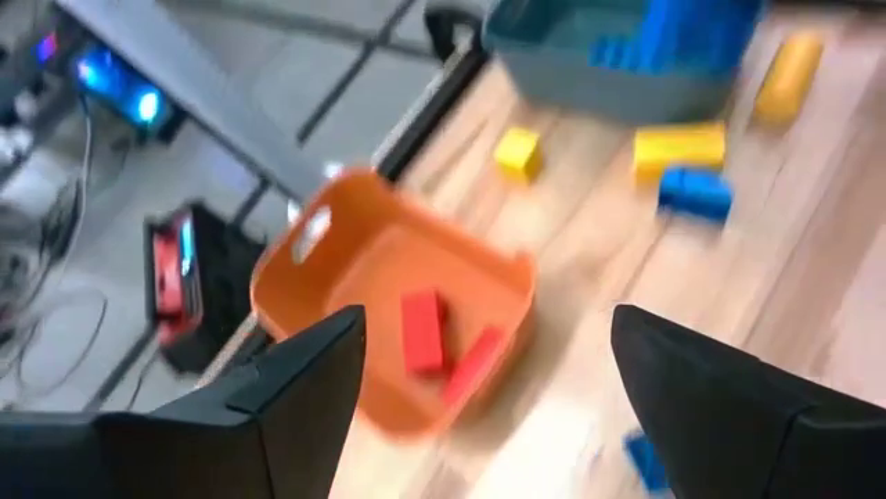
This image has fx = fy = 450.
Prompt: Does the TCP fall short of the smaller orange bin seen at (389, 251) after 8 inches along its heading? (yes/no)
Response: yes

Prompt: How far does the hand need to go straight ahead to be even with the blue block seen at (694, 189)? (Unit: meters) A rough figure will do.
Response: ~0.21 meters

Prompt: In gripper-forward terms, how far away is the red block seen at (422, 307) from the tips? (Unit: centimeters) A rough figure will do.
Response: ~21 centimeters

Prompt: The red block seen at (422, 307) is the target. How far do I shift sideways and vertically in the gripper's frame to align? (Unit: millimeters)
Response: left: 29 millimeters, down: 101 millimeters

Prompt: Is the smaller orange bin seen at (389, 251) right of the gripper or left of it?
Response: left

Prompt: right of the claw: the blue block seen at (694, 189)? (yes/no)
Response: yes

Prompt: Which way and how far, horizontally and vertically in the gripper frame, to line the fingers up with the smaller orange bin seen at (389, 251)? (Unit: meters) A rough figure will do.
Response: left: 0.06 meters, down: 0.08 meters

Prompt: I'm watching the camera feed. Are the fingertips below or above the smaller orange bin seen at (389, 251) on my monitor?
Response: below

